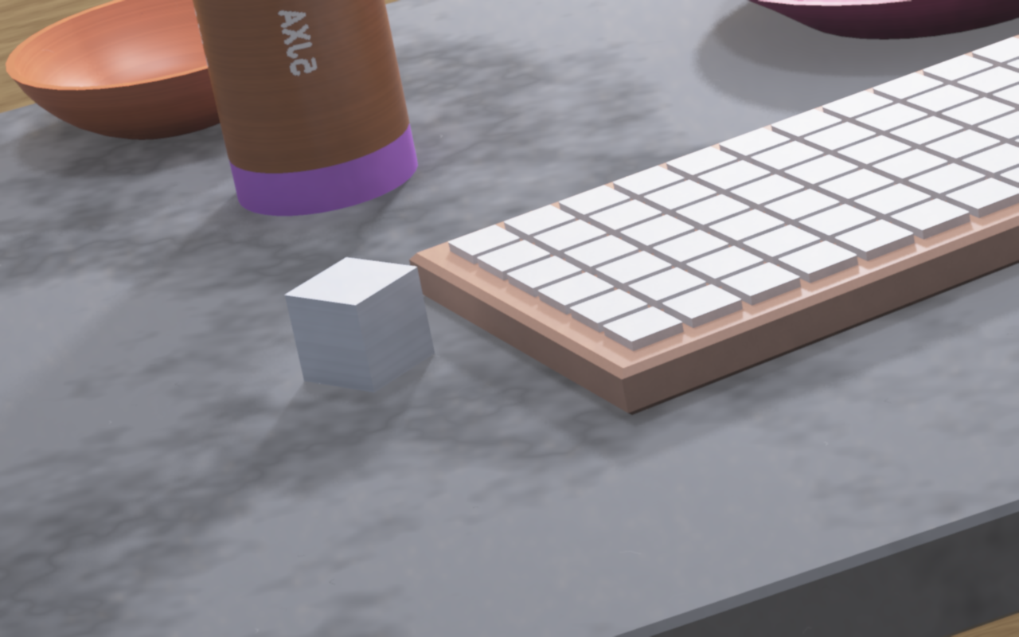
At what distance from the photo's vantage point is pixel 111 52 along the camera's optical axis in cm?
126.0

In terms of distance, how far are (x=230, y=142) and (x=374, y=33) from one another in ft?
0.198

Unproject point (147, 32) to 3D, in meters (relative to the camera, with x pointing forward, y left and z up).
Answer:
(1.266, 0.134, 0.106)

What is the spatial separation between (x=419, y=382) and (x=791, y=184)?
0.427 feet

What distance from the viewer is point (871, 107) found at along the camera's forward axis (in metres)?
1.054

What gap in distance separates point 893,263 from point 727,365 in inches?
2.29

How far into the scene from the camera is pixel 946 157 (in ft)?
3.300

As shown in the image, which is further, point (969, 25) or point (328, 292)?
point (969, 25)

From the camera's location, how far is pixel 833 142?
1.031m

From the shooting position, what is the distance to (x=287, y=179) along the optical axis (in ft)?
3.621

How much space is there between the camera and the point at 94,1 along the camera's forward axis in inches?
63.20

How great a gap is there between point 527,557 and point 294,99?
285 millimetres

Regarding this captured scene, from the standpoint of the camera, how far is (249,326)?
1026 mm

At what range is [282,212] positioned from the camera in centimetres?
111.0

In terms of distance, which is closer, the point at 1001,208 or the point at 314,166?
the point at 1001,208

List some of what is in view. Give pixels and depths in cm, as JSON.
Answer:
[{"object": "block", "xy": [360, 324], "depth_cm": 95.4}]

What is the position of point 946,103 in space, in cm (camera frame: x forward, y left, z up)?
(104.5, -13.4, 6.6)

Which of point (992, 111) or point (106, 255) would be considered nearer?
point (992, 111)
